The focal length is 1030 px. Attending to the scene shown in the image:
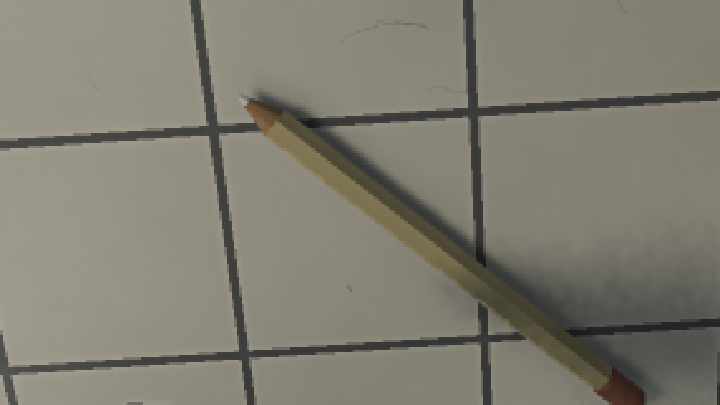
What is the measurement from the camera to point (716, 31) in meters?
0.212

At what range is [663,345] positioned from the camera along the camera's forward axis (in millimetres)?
243

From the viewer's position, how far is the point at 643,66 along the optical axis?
216 millimetres

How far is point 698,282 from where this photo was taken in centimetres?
23.6

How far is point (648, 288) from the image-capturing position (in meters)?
0.237
